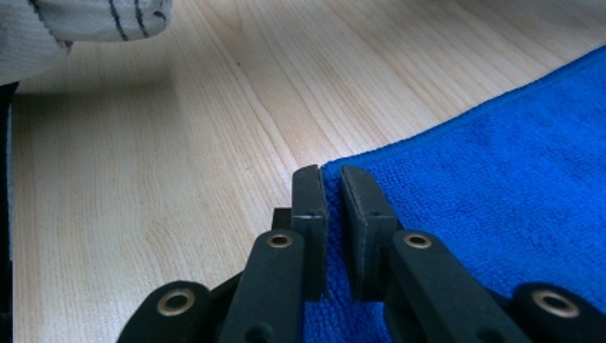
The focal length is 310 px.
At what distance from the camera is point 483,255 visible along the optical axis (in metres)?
0.091

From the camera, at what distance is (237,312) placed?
50mm

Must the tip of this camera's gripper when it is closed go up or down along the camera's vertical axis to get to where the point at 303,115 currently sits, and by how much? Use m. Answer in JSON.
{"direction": "up", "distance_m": 0.033}

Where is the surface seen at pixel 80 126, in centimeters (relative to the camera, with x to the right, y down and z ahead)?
(-11.1, -2.2, 15.5)

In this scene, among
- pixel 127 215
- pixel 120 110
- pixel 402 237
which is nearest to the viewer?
pixel 402 237

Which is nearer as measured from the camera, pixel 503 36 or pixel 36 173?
pixel 36 173

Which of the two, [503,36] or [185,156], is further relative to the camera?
[503,36]

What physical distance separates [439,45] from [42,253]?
20.8 cm

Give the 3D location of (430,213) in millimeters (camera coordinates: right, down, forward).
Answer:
(40, 13, 97)

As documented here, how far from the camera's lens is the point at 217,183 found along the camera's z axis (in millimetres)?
134

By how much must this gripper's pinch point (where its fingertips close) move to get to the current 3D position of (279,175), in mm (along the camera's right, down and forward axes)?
(-19, -5, 21)

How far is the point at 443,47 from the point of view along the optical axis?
0.164 meters

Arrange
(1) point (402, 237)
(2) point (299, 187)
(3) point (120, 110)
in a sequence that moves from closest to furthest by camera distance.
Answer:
(1) point (402, 237), (2) point (299, 187), (3) point (120, 110)

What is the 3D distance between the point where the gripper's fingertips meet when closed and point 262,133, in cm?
4.9

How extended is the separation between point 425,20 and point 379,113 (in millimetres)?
73

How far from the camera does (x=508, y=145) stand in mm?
110

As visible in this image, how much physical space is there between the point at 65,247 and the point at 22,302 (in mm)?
22

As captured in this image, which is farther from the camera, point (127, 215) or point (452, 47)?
point (452, 47)

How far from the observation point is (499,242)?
0.092 meters

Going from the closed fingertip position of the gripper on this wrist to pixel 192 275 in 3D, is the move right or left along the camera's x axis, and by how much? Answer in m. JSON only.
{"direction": "left", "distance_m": 0.050}

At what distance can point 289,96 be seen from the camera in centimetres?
15.5

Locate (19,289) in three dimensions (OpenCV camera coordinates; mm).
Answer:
(-107, 45, 117)

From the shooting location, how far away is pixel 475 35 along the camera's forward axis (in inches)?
6.57

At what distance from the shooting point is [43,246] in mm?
125

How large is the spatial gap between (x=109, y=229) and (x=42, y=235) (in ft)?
0.093

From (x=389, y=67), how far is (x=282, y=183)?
0.084 m

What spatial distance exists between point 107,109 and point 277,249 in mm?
142
